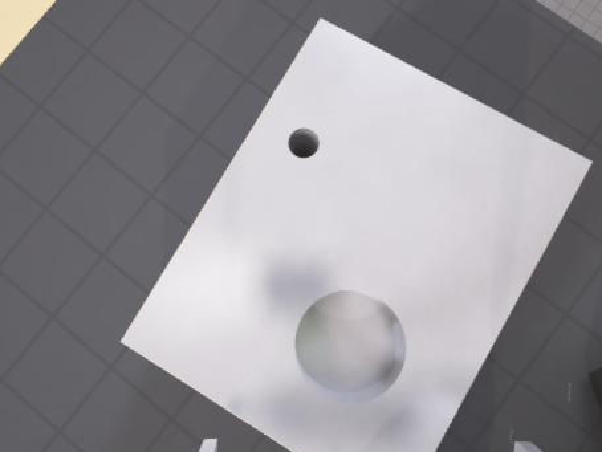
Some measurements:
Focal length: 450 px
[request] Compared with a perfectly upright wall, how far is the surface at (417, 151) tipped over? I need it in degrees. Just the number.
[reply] 90
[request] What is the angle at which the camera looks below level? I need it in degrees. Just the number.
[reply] 82
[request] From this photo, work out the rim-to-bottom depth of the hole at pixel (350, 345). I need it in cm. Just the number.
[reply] 1.5
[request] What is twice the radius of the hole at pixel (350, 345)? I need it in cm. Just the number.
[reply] 4.0
